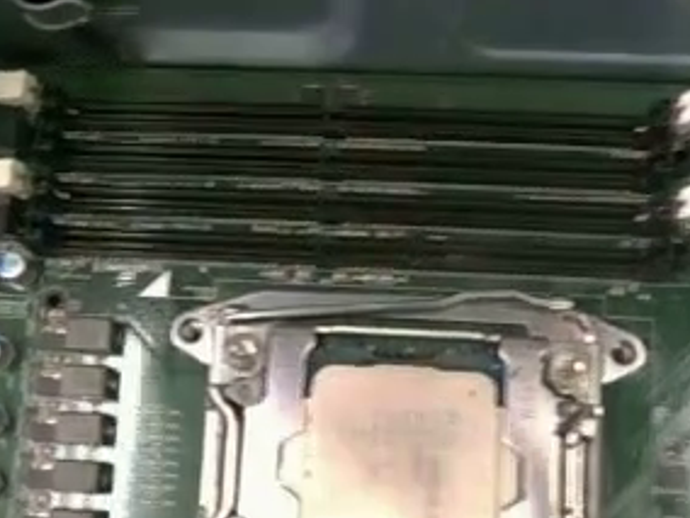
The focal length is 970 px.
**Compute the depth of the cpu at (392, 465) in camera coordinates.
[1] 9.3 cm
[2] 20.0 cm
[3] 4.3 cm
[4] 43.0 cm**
2

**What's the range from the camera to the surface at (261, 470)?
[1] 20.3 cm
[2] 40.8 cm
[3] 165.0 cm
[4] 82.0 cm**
1

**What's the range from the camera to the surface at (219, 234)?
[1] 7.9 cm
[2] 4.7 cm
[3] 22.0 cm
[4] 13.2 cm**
3

